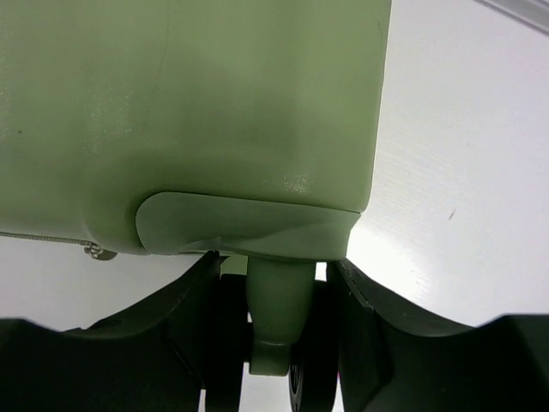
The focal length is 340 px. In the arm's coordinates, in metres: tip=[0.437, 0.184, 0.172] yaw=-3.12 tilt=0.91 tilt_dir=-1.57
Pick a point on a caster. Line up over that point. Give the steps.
Caster: at (276, 318)
Going straight down, the gripper lands at: (274, 259)
Offset right in the image ≈ 0.001 m
Offset up in the image ≈ -0.017 m
Image right, in the arm's axes = (cos(yaw), sin(yaw)) = (cos(-3.12), sin(-3.12)) = (-1.000, -0.022)
Image up, in the arm's axes = (-sin(yaw), cos(yaw)) = (0.022, -1.000)
Move = offset right × image right + offset up × image up = 0.001 × (-1.000, -0.022) + (-0.017) × (0.022, -1.000) = (-0.001, 0.017) m
Goal = tip + move = (0.437, 0.184) + (-0.001, 0.017) = (0.436, 0.201) m
Distance to move = √((-0.001)² + 0.017²) = 0.017 m
Lined up already (within 0.02 m)? 0.017 < 0.02, so yes
